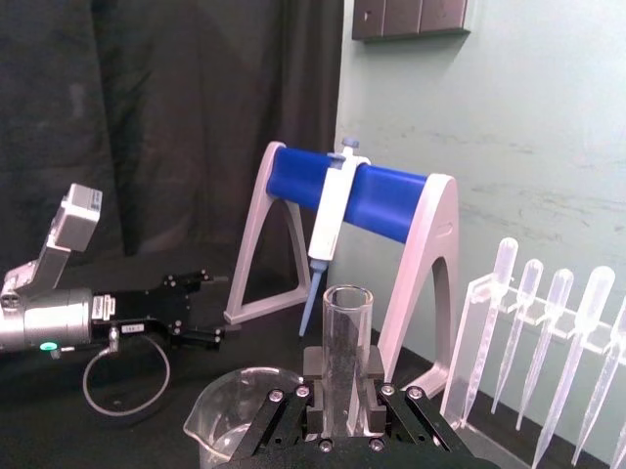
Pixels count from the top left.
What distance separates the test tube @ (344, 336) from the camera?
13.5 centimetres
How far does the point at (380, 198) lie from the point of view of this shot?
40.8 centimetres
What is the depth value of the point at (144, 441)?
38.5 centimetres
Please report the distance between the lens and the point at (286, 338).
57.1 centimetres
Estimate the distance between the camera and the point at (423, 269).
36.8 centimetres
